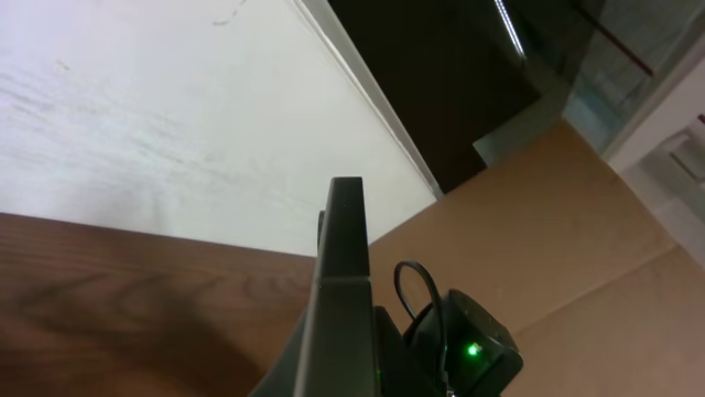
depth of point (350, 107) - 49 cm
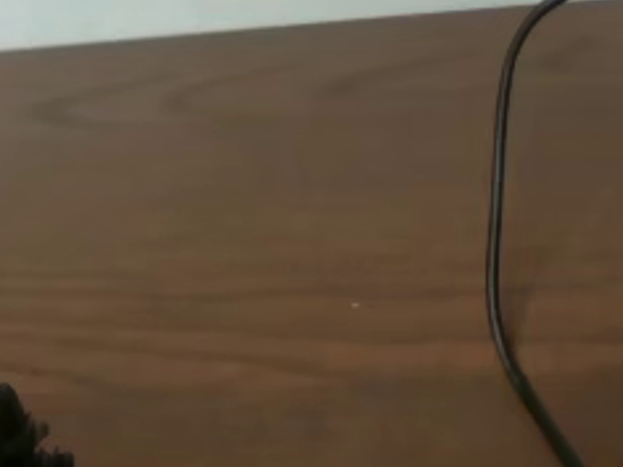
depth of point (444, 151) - 46 cm
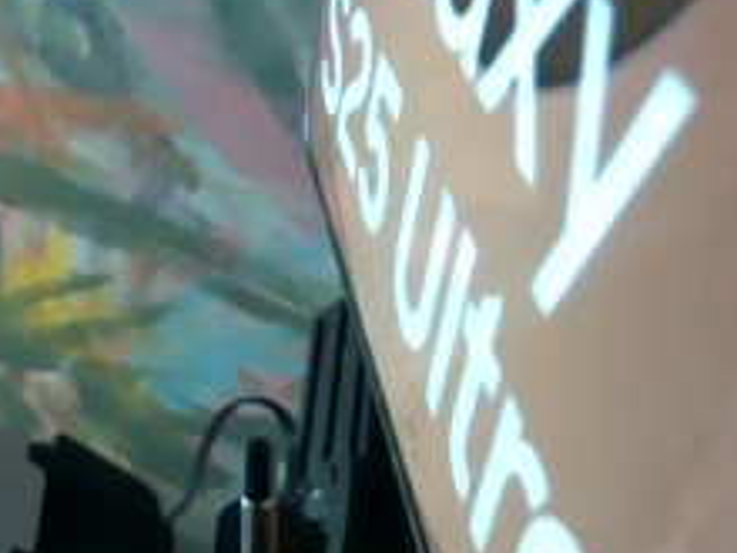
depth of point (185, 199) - 109 cm
